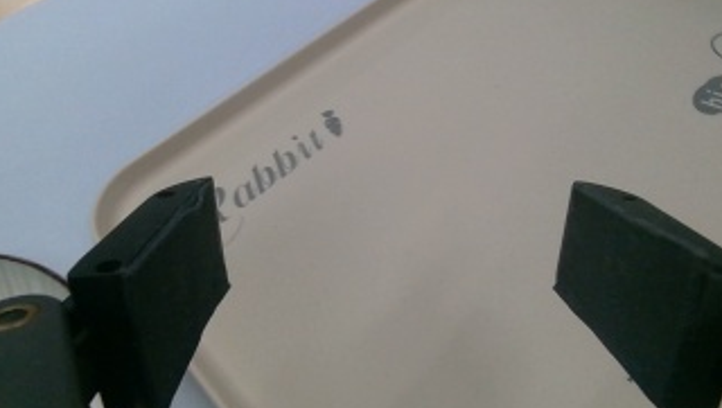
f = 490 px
> Tell me the distance between the camera and the surface at (235, 393).
7.1 inches
> How much distance separates the camera from the surface at (671, 242)?
3.1 inches
> If you measured straight from the surface at (382, 192) to the surface at (235, 393) with a ruler, what would you get?
4.2 inches
> How far is the surface at (646, 19) to the surface at (262, 262)?
10.1 inches
> I need to know which is nearer the camera, the surface at (590, 271) or the surface at (646, 19).
the surface at (590, 271)
> the depth at the surface at (362, 330)?
7.5 inches
> Tell me how far into the scene the surface at (382, 192) sits, measured from the camera.
9.0 inches
